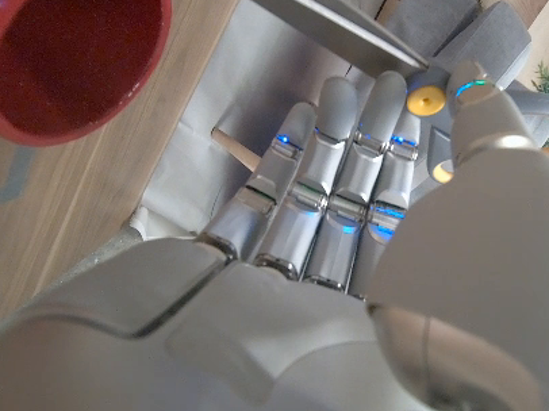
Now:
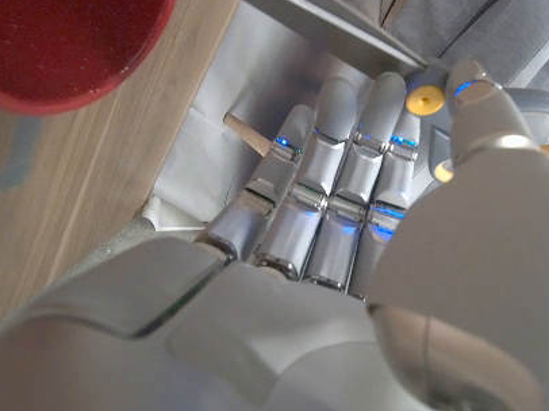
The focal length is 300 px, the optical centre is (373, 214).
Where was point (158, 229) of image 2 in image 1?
[146, 238]
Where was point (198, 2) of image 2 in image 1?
[186, 28]
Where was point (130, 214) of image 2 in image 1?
[118, 224]
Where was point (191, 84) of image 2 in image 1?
[179, 101]
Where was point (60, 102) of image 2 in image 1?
[65, 133]
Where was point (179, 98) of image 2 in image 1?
[167, 114]
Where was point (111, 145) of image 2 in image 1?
[102, 160]
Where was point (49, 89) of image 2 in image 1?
[57, 123]
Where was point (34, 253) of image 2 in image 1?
[24, 263]
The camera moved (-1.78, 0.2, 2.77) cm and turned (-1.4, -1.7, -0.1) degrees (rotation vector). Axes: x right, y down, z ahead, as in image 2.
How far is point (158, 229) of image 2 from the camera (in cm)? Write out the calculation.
Same point in image 1: (146, 238)
Lens distortion: small
Corrected for the turn = (146, 238) rotated by (1.4, 1.7, 0.1) degrees = (160, 230)
Parallax in x = 160 - 158 = 2 px, too small to triangulate
Depth by eye ≈ 54.8 cm
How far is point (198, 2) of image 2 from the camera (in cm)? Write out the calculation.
Same point in image 1: (186, 28)
Lens distortion: small, but non-square pixels can throw off triangulation
Depth by eye ≈ 32.9 cm
